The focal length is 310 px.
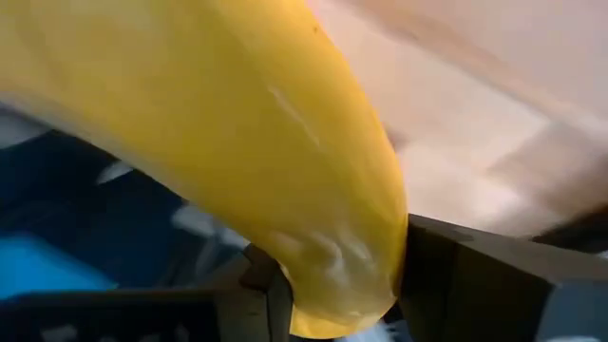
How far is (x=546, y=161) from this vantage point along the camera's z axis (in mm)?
120

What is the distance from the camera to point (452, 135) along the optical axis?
122 mm

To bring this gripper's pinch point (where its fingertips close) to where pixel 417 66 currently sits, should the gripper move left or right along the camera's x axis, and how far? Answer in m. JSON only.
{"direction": "right", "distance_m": 0.026}

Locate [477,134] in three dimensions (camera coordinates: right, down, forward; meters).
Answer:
(0.065, -0.014, 0.119)

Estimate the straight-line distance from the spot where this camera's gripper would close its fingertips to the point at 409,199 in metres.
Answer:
0.063

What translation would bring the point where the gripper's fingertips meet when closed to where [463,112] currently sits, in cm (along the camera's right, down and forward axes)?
(4.6, -4.0, 0.4)

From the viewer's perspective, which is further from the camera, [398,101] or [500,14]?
[398,101]

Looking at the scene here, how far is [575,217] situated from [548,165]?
0.128ft

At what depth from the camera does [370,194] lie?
0.074 metres

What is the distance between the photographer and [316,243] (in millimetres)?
75

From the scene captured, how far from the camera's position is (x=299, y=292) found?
8.4cm

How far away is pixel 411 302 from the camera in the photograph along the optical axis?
7.5 centimetres

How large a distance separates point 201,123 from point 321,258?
43 millimetres

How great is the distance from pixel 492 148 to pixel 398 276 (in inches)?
2.90

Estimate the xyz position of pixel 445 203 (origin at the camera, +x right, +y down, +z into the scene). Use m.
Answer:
(0.068, 0.017, 0.154)

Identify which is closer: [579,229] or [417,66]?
[417,66]

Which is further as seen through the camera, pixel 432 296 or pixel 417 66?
pixel 417 66

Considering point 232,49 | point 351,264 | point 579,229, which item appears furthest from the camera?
point 579,229

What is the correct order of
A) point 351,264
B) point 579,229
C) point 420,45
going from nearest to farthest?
1. point 351,264
2. point 420,45
3. point 579,229

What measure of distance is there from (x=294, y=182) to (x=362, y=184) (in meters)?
0.016

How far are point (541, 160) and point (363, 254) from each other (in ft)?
0.302

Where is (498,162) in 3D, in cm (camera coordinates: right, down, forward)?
(7.8, -0.3, 12.7)

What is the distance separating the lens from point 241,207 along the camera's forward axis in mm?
70

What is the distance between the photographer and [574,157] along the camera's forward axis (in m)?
0.116

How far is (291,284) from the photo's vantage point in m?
0.082

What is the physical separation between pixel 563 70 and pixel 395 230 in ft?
0.244

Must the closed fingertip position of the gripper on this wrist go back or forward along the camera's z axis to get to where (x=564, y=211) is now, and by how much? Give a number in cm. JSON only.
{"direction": "forward", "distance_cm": 2.9}
